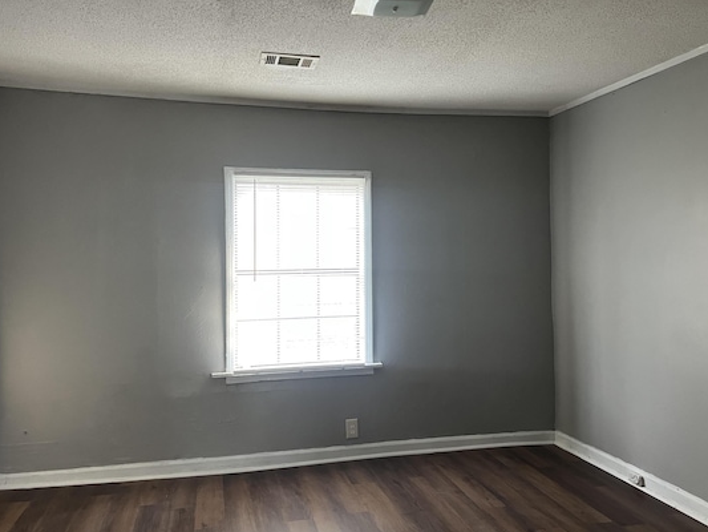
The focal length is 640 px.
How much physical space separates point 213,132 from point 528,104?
2133 millimetres

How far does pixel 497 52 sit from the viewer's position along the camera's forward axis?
3212 millimetres

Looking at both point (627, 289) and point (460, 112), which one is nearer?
point (627, 289)

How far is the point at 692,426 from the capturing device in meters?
3.31

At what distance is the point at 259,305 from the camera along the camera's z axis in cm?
419

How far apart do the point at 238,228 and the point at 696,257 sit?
2680mm

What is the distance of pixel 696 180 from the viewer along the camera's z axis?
3.26m

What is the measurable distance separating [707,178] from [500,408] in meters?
2.14

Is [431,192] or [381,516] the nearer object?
[381,516]

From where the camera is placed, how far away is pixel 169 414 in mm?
4048

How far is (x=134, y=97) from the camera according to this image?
3989mm

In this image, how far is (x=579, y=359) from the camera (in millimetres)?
4332

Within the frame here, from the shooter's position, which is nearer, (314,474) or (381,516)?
(381,516)

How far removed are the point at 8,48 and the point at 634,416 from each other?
395 centimetres

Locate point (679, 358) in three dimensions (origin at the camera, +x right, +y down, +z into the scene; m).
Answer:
(1.74, 0.49, 3.39)

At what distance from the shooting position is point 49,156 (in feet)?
12.7

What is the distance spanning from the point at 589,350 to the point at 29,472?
357 centimetres

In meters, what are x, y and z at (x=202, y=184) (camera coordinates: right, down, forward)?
(-0.97, -0.52, 4.09)

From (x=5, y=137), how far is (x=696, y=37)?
3811 mm

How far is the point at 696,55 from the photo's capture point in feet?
10.5

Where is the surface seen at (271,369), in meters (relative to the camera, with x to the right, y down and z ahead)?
(-0.53, 0.67, 4.17)
